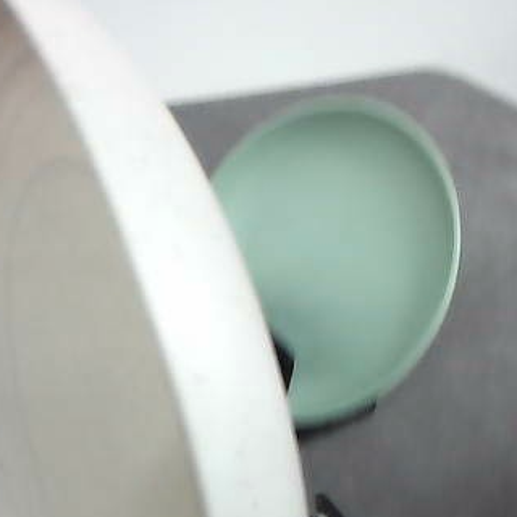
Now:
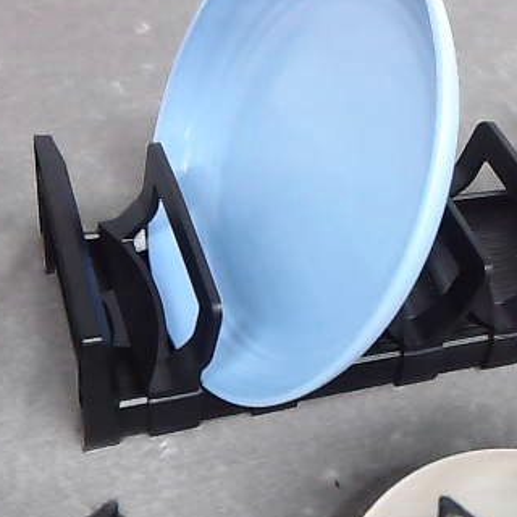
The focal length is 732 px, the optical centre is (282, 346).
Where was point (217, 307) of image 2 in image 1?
out of view
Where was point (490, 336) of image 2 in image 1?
hidden
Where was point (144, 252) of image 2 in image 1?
out of view
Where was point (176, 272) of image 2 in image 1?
out of view
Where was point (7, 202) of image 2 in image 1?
out of view
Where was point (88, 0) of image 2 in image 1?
out of view
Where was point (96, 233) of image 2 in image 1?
out of view
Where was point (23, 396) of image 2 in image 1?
out of view
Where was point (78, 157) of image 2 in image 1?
out of view
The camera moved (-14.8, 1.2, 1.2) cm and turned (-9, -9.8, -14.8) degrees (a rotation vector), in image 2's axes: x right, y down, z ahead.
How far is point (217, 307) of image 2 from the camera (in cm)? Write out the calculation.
In image 1: out of view, so can't triangulate
Estimated depth ≈ 29.6 cm
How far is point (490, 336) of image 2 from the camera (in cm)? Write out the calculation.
In image 1: hidden, so can't triangulate
Estimated depth ≈ 38.8 cm
